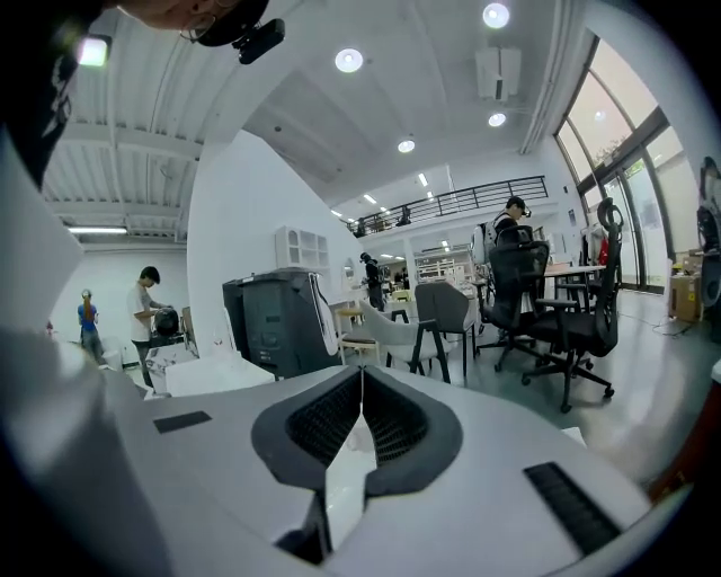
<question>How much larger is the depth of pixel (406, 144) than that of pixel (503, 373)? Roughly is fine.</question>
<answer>3.0 meters</answer>
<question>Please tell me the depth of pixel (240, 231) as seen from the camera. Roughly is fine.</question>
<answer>2.0 meters</answer>
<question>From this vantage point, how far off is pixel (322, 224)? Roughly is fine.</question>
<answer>3.7 meters</answer>
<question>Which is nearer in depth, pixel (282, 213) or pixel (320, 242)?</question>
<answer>pixel (282, 213)</answer>
